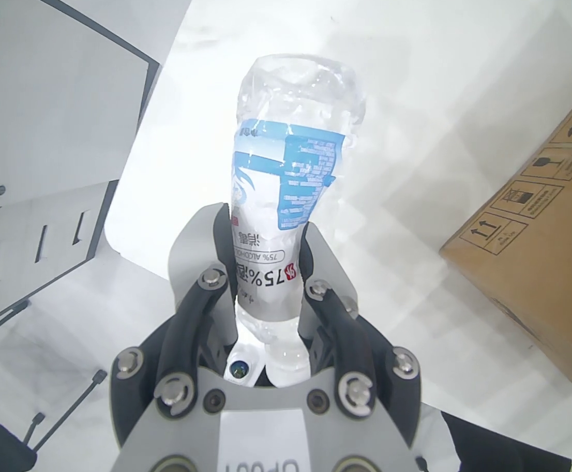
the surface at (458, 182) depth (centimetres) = 23.1
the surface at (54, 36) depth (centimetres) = 36.2
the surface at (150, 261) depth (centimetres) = 25.2
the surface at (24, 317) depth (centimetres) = 101.7
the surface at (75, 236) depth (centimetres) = 74.3
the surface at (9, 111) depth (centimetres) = 34.1
